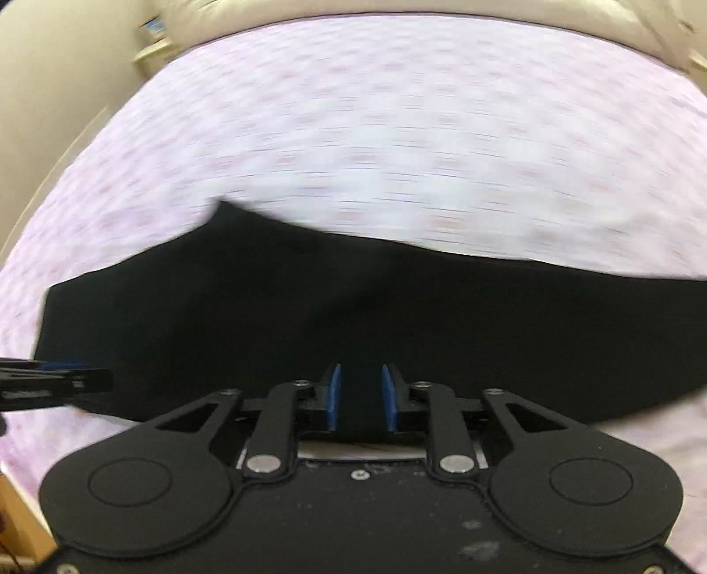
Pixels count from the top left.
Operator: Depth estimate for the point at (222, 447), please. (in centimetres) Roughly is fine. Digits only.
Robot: 7
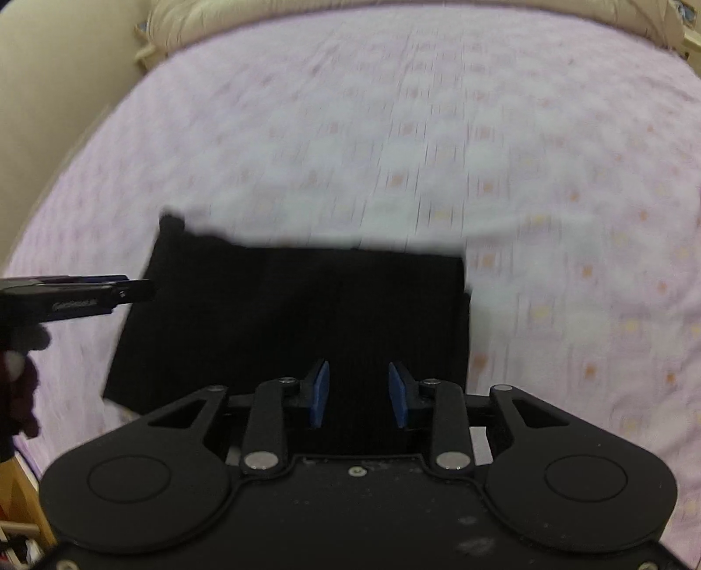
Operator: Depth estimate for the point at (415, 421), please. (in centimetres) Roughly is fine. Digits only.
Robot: 9
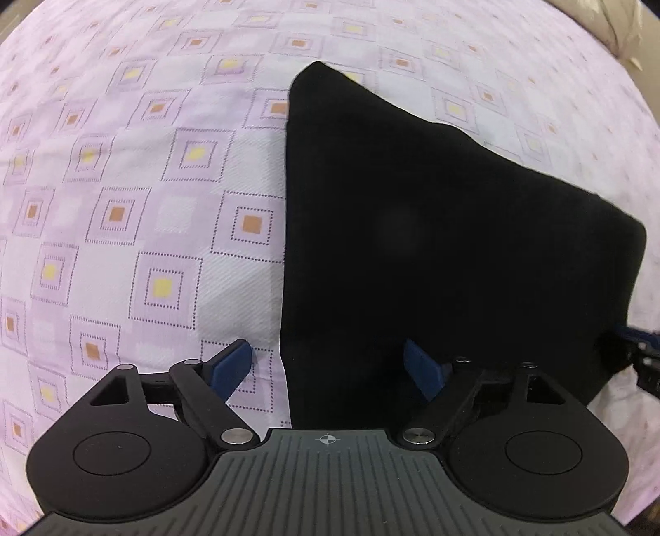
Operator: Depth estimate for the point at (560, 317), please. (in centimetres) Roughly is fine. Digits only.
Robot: 15
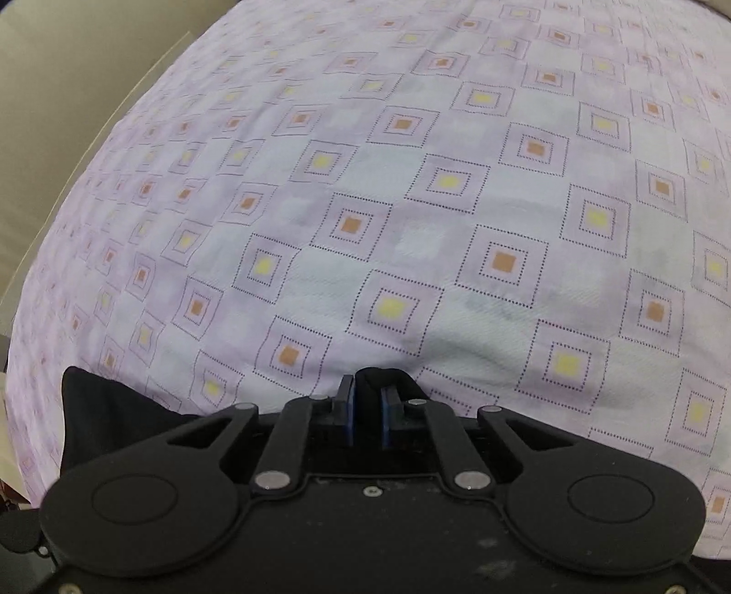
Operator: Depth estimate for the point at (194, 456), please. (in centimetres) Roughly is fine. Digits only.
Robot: 6
